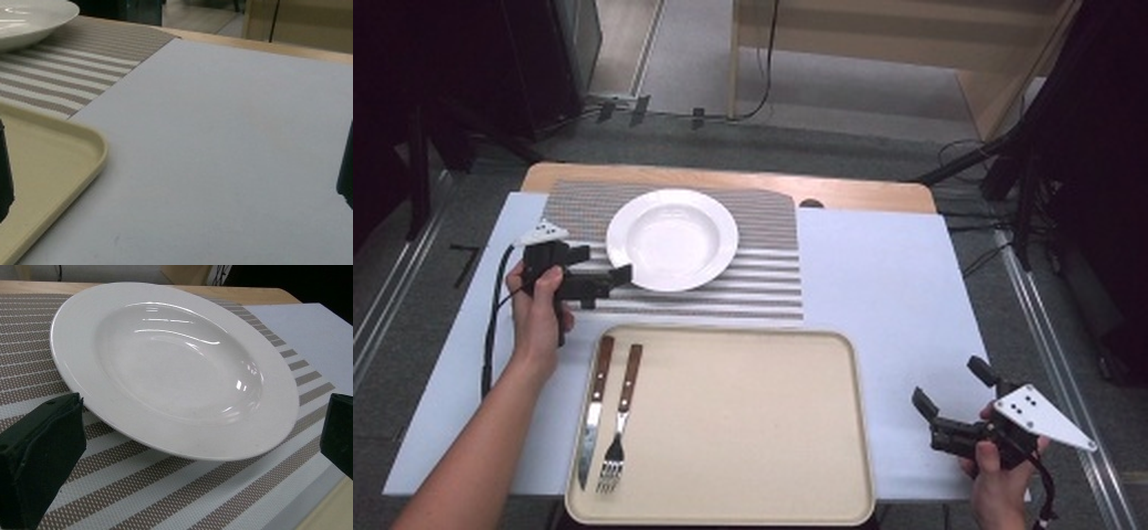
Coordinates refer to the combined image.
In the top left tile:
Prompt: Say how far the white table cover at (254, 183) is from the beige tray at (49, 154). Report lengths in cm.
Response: ~15.0 cm

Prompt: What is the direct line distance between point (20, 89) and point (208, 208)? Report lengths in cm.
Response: ~23.6 cm

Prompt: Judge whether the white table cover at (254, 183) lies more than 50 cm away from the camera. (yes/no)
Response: no

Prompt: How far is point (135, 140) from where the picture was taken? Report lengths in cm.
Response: ~27.0 cm

